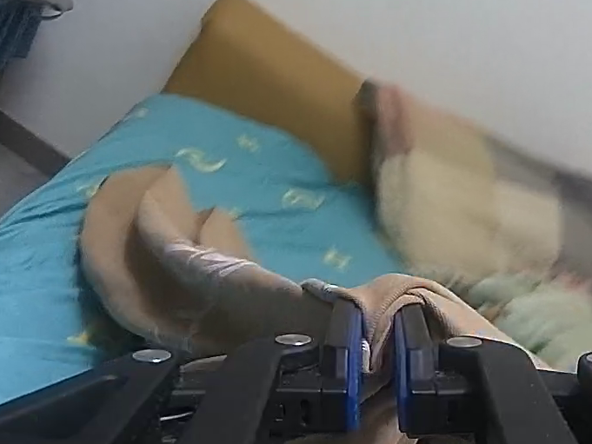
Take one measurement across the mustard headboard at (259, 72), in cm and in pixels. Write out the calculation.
True size ~ 37.1 cm
Endpoints: (194, 39), (370, 129)
Apparent size = sqrt((370 - 194)**2 + (129 - 39)**2) = 198 px
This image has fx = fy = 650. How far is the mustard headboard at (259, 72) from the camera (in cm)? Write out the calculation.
Distance from the camera = focal length * true size / apparent size = 650 * 37.1 / 198 = 121.8 cm
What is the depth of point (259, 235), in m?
0.788
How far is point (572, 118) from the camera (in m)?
1.416
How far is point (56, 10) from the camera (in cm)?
107.4
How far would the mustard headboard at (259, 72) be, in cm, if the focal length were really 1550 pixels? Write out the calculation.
Distance from the camera = focal length * true size / apparent size = 1550 * 37.1 / 198 = 290.4 cm
